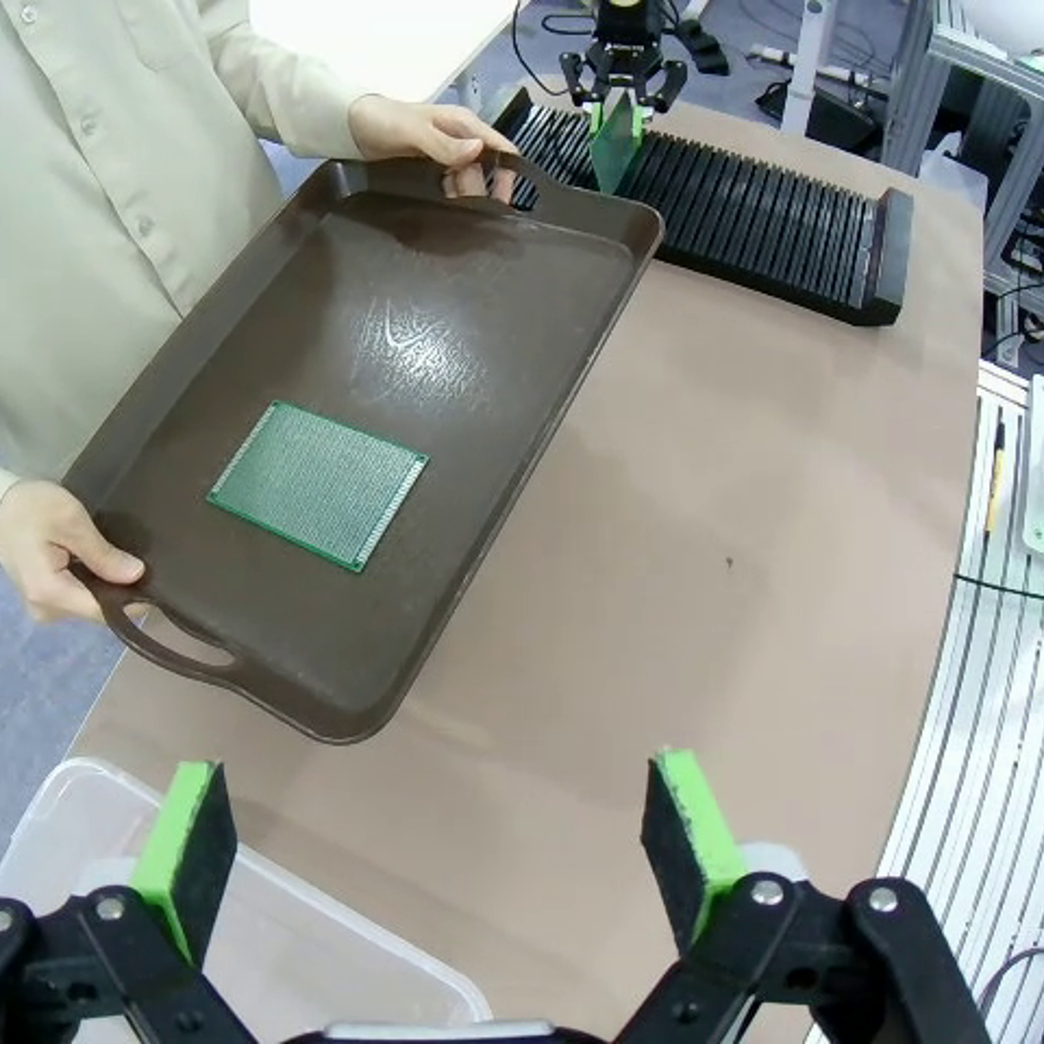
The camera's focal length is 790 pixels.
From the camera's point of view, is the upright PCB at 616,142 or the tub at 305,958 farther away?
The upright PCB
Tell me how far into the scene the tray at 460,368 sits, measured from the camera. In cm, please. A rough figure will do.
Roughly 50 centimetres
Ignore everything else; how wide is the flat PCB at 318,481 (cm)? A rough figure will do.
Roughly 8 centimetres
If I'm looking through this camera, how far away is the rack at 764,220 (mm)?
Roughly 695 millimetres
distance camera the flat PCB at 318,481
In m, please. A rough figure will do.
Roughly 0.49 metres
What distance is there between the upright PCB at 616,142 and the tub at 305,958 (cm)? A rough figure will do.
Roughly 77 centimetres
